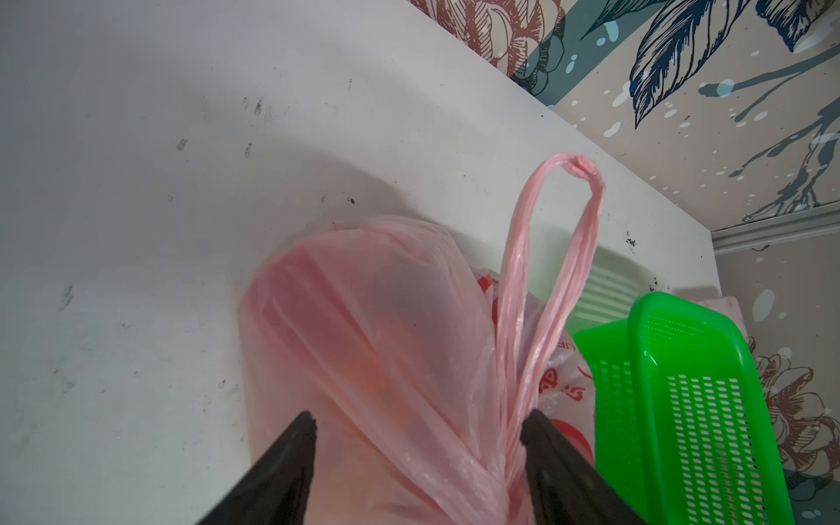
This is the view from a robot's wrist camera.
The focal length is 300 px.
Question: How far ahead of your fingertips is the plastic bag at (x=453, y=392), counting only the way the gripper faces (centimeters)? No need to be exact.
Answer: ~4 cm

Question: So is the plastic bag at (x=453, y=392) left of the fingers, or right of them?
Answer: right

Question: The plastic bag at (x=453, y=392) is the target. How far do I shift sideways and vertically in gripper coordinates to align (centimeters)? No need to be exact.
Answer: right by 2 cm, then down by 3 cm

